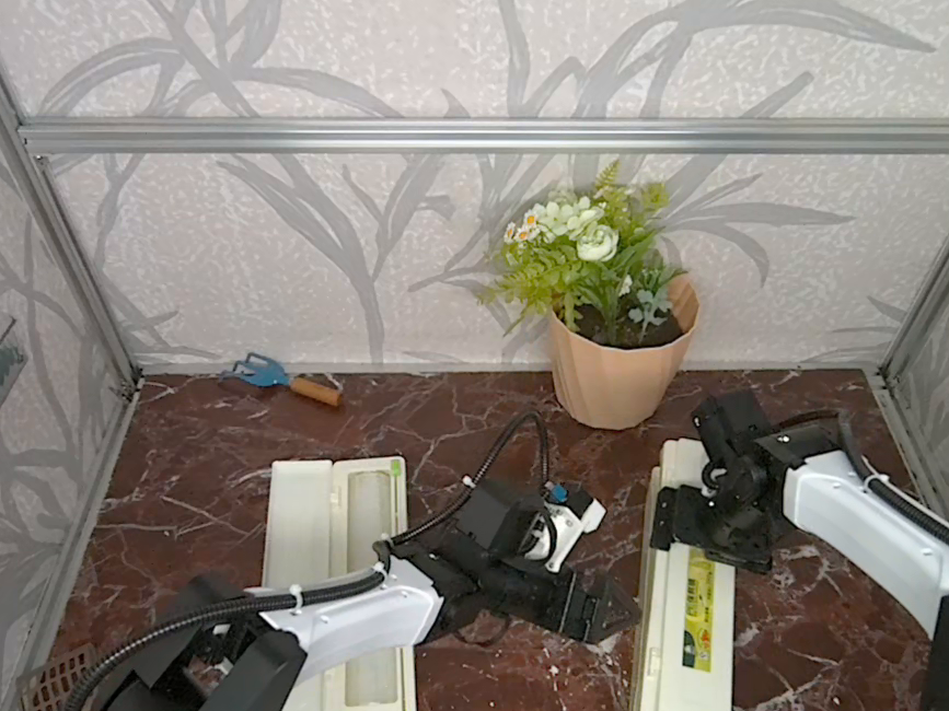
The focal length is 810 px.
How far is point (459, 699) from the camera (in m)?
0.905
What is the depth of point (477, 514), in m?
0.721
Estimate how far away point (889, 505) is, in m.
0.585
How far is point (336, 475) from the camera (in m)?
1.012
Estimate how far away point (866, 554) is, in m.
0.586
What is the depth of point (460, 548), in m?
0.732
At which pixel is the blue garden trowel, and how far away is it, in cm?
(253, 369), 124.4 cm
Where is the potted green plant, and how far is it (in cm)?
(589, 258), 94.1 cm
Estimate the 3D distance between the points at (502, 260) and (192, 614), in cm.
65.8
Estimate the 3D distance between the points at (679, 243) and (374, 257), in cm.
42.2
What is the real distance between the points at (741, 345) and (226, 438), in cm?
79.1
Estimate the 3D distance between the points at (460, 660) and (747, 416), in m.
0.430
